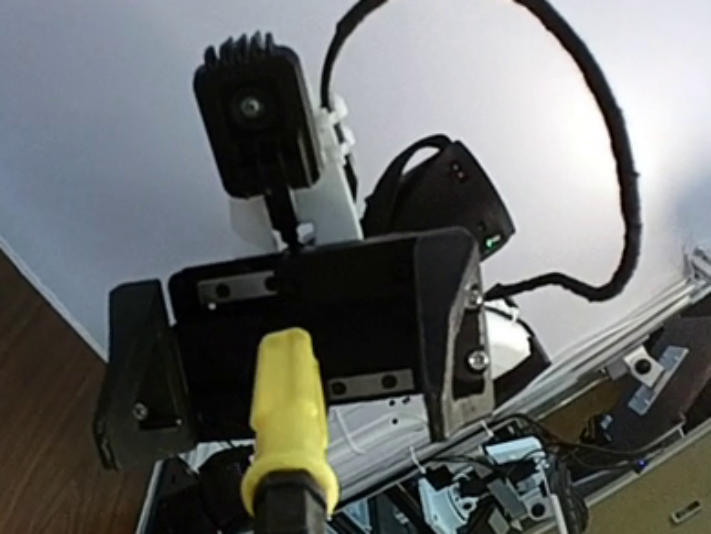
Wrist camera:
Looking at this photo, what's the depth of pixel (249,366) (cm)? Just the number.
22.9
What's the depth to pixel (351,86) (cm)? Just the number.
67.5
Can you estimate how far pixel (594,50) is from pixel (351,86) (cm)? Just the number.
30.2
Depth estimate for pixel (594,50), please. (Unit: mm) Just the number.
680
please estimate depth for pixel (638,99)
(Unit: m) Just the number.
0.706
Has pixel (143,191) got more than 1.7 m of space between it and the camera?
no
